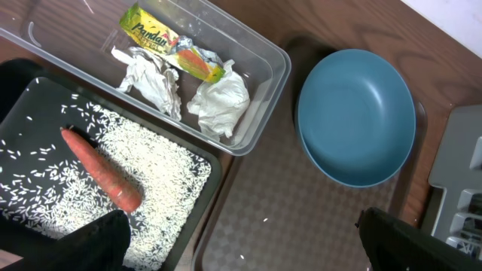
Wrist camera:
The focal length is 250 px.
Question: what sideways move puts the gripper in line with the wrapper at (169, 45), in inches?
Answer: left by 3.7 inches

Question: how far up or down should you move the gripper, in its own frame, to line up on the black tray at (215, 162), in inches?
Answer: down by 4.5 inches

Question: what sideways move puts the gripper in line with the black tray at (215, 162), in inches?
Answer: left by 1.5 inches

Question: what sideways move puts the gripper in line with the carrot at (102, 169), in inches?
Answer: left by 6.6 inches

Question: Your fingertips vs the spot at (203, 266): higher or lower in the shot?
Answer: higher

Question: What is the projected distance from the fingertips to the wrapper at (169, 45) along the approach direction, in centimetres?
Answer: roughly 26.2 centimetres

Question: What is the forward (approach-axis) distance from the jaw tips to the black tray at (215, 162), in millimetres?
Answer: roughly 223 millimetres

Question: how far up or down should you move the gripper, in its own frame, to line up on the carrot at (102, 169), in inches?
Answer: down by 3.6 inches

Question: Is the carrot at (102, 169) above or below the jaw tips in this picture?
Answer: above

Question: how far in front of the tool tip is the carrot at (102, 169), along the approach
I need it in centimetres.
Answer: roughly 17.2 centimetres

